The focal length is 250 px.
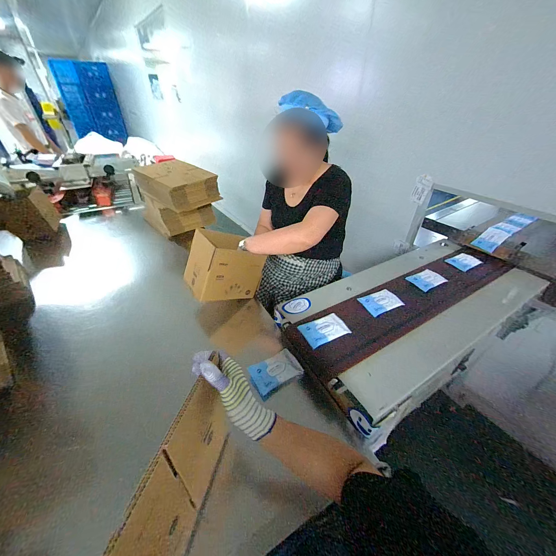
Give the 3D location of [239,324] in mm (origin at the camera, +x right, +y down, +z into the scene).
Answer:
(-161, 192, 1026)

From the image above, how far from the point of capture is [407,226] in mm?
1887

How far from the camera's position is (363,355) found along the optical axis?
2.553 ft

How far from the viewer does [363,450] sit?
24.54 inches

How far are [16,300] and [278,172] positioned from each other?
1244 mm

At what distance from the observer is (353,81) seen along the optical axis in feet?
6.101

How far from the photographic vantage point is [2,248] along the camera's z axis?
4.402ft

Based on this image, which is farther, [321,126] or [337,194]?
[337,194]

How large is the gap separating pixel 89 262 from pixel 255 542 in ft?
7.603

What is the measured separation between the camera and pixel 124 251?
7.585 feet

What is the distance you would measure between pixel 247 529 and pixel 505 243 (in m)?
2.374

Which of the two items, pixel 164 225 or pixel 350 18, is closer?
pixel 164 225

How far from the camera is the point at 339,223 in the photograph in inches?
46.22

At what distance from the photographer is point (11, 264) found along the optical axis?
1.106 m

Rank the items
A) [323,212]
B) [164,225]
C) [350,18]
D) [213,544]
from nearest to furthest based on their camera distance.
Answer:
[213,544] < [323,212] < [164,225] < [350,18]

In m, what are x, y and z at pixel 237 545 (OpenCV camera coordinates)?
(-0.093, 0.610, 0.564)

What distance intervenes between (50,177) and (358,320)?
2668mm

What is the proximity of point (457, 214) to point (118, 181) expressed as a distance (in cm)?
313.4

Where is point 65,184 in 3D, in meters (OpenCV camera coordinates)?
(-1.769, -0.782, 2.064)

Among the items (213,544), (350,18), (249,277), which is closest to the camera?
(213,544)

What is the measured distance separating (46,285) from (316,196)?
213.0 centimetres

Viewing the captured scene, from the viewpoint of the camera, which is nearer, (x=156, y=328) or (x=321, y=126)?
(x=321, y=126)

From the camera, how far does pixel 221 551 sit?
1.816 feet
